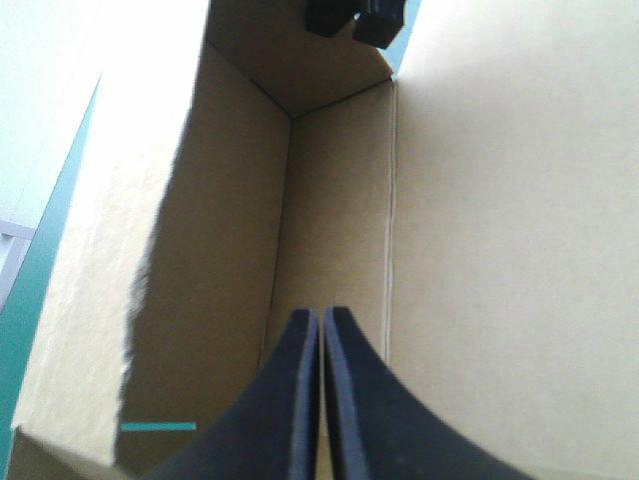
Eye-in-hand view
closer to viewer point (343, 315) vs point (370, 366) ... Point (370, 366)
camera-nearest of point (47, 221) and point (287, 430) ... Point (287, 430)
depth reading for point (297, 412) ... 3.0 in
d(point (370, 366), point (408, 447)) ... 1.0 in
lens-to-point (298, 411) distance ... 3.0 in
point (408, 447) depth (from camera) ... 2.5 in
